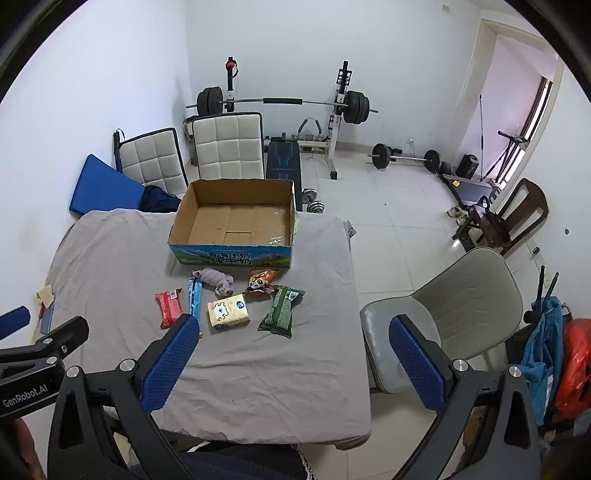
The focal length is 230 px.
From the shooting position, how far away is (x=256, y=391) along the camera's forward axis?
420 millimetres

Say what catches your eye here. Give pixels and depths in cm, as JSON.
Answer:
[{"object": "green packet", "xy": [283, 310], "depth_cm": 53.6}, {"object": "yellow tissue pack", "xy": [228, 312], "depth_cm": 50.9}, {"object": "grey chair", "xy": [454, 310], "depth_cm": 71.0}, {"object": "grey-covered table", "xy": [111, 259], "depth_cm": 56.6}, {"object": "grey rolled cloth", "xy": [219, 280], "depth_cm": 56.1}, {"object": "blue stick pack", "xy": [195, 295], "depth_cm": 53.1}]

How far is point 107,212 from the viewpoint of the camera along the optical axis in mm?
662

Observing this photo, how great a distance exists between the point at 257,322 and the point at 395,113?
7.651 ft

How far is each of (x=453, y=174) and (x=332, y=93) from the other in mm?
1742

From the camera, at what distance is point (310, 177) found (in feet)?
6.32

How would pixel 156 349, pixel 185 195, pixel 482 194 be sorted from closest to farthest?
pixel 156 349 < pixel 185 195 < pixel 482 194

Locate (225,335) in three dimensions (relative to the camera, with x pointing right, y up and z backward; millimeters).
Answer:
(-163, -199, -490)

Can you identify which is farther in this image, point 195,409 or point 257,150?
point 257,150

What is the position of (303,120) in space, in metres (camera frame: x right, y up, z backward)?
(0.074, 1.237, -1.910)

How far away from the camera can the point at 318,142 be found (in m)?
2.05

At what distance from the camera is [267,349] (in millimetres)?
479

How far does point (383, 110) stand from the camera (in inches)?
72.41

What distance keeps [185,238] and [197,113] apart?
1.83 metres

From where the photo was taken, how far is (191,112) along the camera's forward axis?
1719 mm

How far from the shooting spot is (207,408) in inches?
15.02

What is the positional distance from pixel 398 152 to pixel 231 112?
70.53 inches

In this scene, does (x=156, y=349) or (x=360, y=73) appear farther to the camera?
(x=360, y=73)
